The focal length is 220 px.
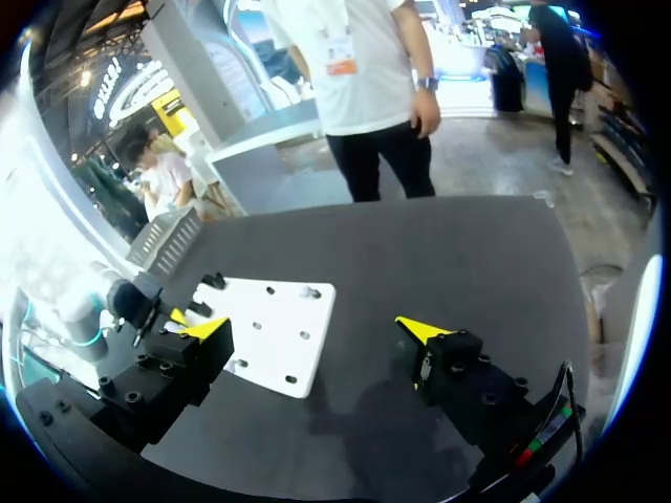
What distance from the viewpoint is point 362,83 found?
53.2 cm

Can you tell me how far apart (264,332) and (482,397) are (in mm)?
293

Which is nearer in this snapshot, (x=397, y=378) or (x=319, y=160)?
(x=397, y=378)

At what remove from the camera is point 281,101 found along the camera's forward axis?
2628mm

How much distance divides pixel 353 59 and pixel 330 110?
0.677 feet

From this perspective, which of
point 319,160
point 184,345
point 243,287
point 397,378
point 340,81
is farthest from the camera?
point 319,160

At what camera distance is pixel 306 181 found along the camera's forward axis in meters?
1.960

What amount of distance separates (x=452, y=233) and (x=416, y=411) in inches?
9.48

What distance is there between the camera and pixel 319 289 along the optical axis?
1.010 feet

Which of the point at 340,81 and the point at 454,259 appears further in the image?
the point at 340,81

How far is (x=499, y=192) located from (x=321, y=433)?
157.0cm

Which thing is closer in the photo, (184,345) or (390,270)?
(184,345)

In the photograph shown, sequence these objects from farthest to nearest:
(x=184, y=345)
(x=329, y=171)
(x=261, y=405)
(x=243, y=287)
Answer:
(x=329, y=171)
(x=243, y=287)
(x=261, y=405)
(x=184, y=345)

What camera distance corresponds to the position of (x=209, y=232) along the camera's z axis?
0.565m

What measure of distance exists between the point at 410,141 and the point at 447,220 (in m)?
0.490

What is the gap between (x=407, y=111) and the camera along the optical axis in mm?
584

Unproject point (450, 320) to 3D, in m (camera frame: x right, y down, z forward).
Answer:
(0.144, 0.085, 0.212)

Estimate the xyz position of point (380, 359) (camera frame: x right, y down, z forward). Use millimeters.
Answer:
(63, 128, 218)

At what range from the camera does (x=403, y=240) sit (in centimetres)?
31.4

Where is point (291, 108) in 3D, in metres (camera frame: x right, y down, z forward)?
(-0.221, -0.965, 1.342)

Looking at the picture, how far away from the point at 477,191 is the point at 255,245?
4.599 feet

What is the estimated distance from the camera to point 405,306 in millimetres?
248

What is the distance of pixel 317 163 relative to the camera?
214.0 cm
